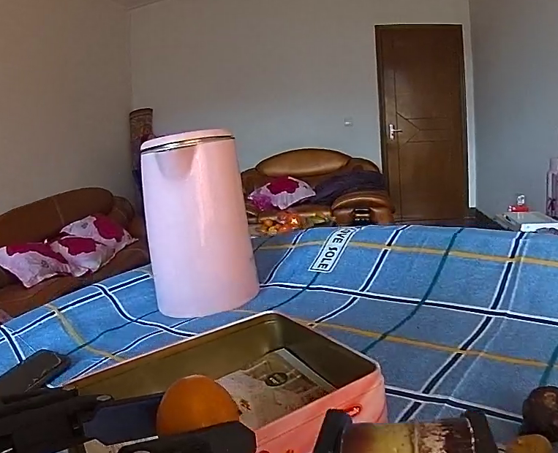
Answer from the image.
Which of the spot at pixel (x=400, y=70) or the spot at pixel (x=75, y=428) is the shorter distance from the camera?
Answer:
The spot at pixel (x=75, y=428) is nearer.
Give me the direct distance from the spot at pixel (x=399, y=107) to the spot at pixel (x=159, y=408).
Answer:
Best guess: 4.55 m.
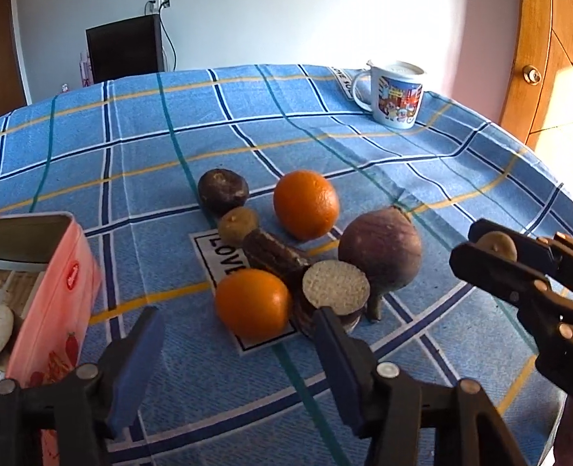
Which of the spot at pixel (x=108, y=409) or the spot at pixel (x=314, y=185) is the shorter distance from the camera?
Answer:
The spot at pixel (x=108, y=409) is nearer.
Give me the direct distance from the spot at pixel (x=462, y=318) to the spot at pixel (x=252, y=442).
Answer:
Best guess: 0.15 m.
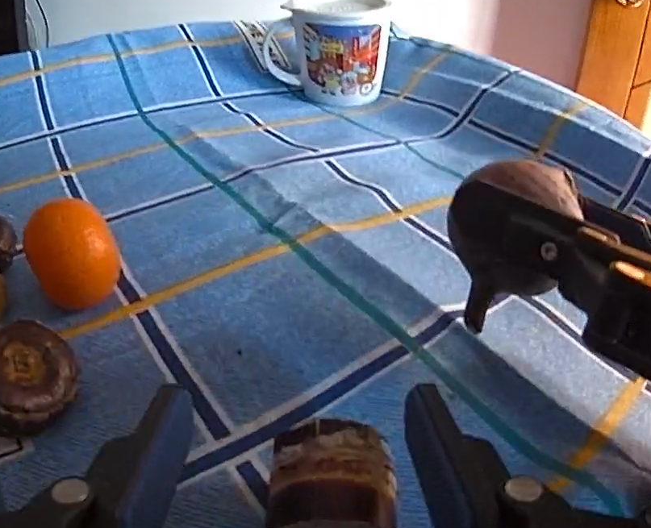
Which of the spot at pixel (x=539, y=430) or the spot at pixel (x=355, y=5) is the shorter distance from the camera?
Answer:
The spot at pixel (x=539, y=430) is nearer.
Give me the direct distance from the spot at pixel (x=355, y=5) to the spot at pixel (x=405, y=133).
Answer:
Best guess: 0.15 m.
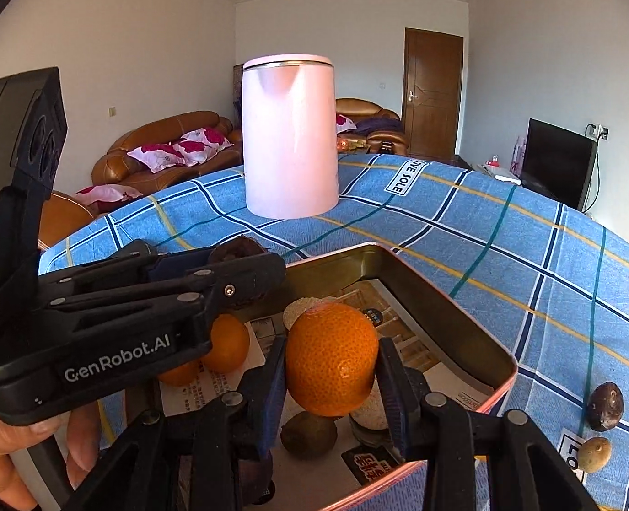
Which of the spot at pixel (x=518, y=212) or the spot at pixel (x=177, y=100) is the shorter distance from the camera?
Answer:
The spot at pixel (x=518, y=212) is nearer.
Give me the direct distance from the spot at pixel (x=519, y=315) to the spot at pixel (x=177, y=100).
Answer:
Best guess: 3.79 m.
